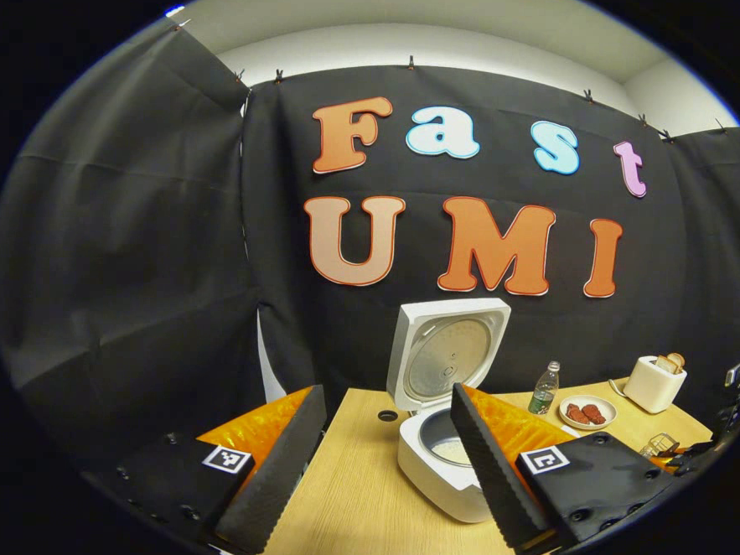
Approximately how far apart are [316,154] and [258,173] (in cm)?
23.5

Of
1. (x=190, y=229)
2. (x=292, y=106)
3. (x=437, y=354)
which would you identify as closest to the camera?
(x=437, y=354)

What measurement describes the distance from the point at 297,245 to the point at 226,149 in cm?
49.1

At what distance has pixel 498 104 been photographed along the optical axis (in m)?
0.659

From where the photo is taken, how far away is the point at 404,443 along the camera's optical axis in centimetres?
38.7

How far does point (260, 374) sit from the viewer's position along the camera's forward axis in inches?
36.08

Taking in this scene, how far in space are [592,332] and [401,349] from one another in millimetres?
804

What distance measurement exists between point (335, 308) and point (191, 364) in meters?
0.508

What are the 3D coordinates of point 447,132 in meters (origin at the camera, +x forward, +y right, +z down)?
(0.712, 0.239, -0.529)

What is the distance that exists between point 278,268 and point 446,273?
57.9 cm

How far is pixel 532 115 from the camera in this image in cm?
63.8

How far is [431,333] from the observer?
392mm

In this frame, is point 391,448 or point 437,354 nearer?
point 437,354

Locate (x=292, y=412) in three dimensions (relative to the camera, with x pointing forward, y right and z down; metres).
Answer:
(0.113, -0.040, 0.076)

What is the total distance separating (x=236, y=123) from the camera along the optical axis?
78.4 centimetres

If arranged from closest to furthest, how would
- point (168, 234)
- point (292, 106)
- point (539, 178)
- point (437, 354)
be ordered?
point (437, 354)
point (168, 234)
point (539, 178)
point (292, 106)

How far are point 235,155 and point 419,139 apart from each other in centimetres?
66.4

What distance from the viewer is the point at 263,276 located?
3.032 feet

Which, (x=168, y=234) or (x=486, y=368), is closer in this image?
(x=486, y=368)

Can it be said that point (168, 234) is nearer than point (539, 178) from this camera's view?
Yes

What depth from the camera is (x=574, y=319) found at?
2.298 feet

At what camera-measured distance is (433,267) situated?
0.781m

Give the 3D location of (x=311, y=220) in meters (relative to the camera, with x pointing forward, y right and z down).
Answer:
(0.854, -0.195, -0.215)
